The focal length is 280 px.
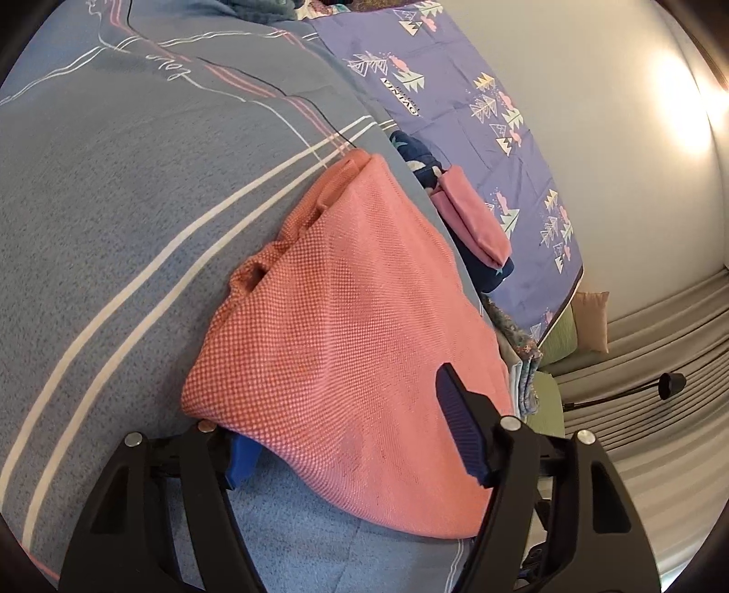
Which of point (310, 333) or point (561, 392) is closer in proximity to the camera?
point (310, 333)

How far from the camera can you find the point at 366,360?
5.62 inches

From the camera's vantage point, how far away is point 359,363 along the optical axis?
13.7cm

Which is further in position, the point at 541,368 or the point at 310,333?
the point at 541,368

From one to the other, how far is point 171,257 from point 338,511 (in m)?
0.135

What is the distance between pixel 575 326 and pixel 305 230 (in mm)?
1644

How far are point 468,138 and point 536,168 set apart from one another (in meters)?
0.416

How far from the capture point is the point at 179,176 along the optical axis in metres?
0.104

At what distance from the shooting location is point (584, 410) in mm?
1030

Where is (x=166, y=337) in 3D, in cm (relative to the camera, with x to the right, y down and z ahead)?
(-6.6, 1.4, 7.9)

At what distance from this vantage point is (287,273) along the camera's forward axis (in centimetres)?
11.3

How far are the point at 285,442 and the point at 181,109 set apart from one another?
0.633 ft

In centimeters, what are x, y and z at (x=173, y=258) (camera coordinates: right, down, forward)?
(-7.2, -1.5, 9.2)

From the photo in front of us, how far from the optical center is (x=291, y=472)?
9.9 cm

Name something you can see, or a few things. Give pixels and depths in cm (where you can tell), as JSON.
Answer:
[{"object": "blue-grey striped bedcover", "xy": [114, 196]}, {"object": "purple tree-print sheet", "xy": [456, 82], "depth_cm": 77.5}, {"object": "folded salmon-pink knit garment", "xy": [337, 315], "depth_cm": 13.0}]

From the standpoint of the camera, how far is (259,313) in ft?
0.312

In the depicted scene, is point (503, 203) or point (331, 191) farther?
point (503, 203)

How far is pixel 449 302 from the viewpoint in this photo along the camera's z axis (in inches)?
10.35
